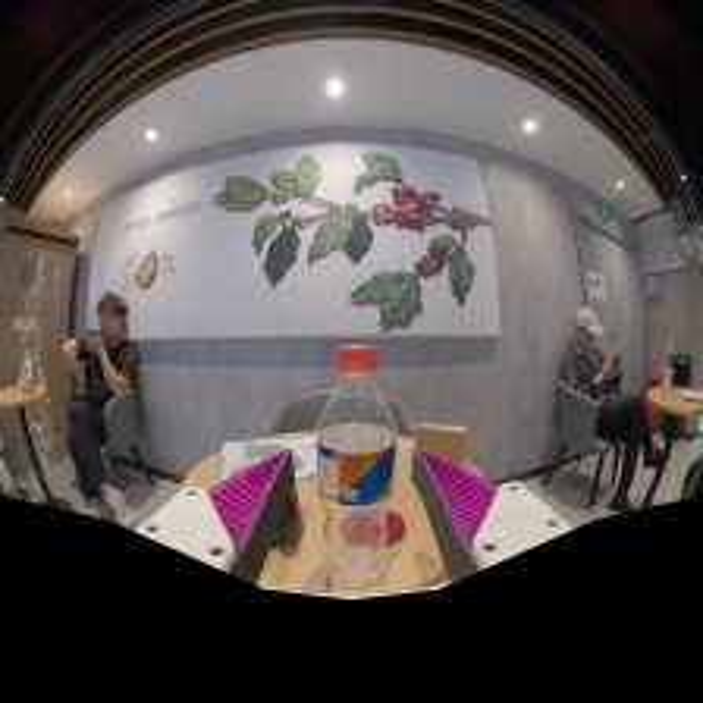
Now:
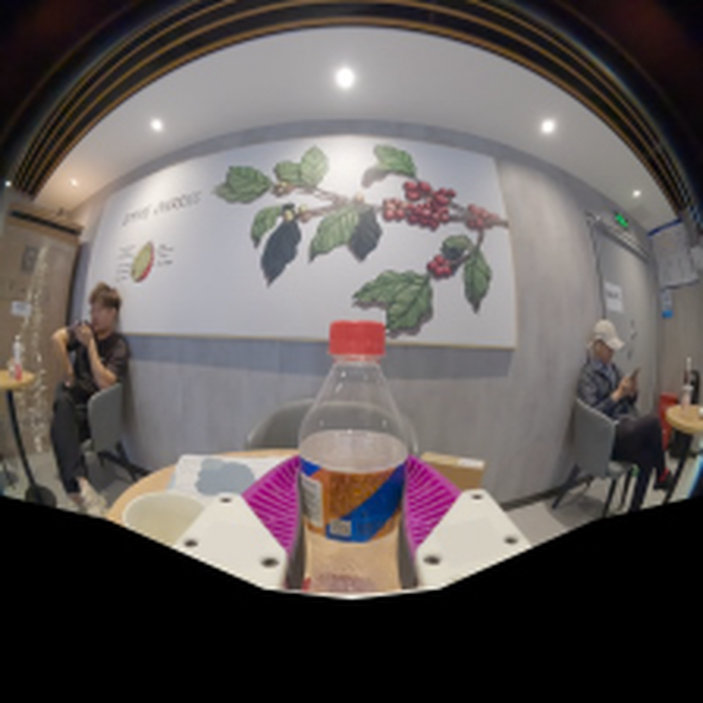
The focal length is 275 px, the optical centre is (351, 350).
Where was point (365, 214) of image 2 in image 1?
[358, 220]
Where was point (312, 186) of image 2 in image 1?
[307, 195]
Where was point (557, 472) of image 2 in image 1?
[545, 450]
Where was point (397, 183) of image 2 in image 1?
[386, 189]
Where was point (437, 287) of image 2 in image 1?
[426, 284]
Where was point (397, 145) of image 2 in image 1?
[384, 152]
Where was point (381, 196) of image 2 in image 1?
[372, 202]
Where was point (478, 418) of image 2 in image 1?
[468, 401]
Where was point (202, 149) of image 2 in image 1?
[197, 158]
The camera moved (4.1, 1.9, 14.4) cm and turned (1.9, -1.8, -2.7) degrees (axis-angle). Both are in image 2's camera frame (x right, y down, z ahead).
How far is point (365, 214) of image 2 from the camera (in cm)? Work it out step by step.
In image 1: (358, 220)
Lens distortion: too large to triangulate
Depth by eye ≈ 126.5 cm
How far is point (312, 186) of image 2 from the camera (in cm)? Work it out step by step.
In image 1: (307, 195)
Lens distortion: too large to triangulate
Depth by eye ≈ 126.4 cm
